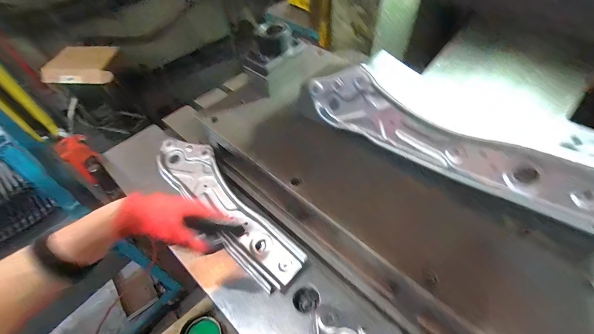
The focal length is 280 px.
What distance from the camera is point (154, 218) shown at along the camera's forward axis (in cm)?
34.0

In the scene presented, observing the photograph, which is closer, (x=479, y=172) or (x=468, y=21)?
(x=479, y=172)

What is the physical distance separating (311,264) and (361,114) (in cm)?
29.0

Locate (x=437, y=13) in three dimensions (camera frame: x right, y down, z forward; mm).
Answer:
(543, -593, 1071)

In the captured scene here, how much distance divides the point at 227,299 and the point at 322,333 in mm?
188

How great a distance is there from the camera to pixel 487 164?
1.232 feet

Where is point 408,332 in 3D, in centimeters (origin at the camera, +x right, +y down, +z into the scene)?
(18.1, 26.8, 45.0)

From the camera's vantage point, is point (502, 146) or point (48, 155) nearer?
point (502, 146)

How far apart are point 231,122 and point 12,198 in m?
0.715

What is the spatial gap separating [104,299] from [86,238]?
1109mm

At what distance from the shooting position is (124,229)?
326 mm

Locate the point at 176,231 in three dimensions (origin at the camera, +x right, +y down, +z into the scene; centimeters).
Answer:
(-15.1, 8.1, 34.7)

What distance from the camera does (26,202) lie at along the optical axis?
2.704 feet

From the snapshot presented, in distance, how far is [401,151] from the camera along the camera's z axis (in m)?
0.454

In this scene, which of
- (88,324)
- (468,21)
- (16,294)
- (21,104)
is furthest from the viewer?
(88,324)

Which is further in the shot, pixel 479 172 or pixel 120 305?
pixel 120 305

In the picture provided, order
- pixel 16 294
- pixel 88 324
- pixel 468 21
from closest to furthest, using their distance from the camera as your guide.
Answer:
pixel 16 294
pixel 468 21
pixel 88 324

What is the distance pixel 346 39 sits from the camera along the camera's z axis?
97.3 cm

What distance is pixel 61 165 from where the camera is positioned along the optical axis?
66.9cm

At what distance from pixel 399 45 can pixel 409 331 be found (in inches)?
39.33

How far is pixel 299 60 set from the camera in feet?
2.153

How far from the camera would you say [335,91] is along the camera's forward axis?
1.662 feet

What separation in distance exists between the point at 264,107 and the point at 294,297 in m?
0.403
